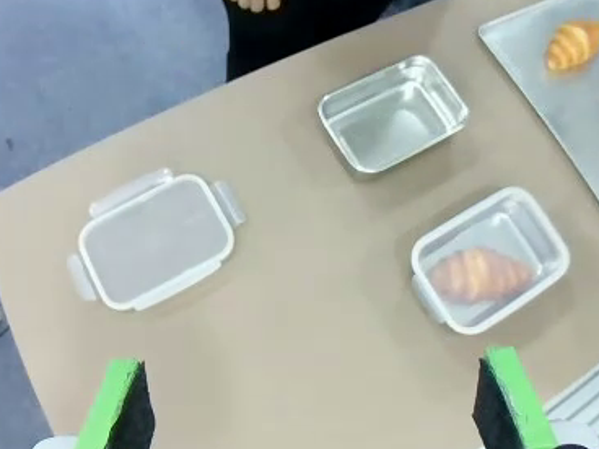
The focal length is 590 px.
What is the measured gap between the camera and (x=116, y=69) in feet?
6.111

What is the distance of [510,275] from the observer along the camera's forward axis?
72.1 cm

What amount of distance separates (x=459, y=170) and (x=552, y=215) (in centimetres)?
14.9

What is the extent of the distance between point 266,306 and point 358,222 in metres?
0.163

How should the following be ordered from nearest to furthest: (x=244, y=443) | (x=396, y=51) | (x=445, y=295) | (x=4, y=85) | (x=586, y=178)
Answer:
(x=244, y=443), (x=445, y=295), (x=586, y=178), (x=396, y=51), (x=4, y=85)

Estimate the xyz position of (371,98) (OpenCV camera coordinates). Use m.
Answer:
(0.102, -0.178, 0.817)

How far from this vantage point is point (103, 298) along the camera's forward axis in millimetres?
715

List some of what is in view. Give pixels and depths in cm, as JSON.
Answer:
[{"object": "table", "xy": [284, 345], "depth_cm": 71.2}]

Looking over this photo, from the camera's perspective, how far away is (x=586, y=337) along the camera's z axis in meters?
0.723

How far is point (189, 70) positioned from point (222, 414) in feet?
4.653

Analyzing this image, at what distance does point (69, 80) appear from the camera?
1845 mm

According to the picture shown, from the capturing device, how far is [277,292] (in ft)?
2.407

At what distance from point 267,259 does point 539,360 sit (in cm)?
37.8

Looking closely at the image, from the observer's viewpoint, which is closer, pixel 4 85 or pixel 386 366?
pixel 386 366

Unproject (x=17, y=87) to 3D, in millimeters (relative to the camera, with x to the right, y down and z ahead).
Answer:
(-973, -465, 1834)

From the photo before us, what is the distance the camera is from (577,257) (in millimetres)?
759

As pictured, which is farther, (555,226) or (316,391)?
(555,226)

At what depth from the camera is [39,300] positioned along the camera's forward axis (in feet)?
2.358
